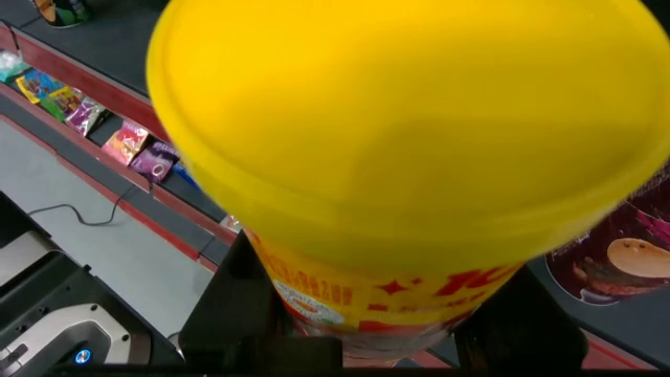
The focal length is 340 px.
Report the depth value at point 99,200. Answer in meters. approximately 1.42 m
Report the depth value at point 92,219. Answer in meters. approximately 1.38 m
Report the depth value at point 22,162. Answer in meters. approximately 1.53 m
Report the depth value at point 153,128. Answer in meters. approximately 0.43 m
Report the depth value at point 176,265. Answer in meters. approximately 1.27 m
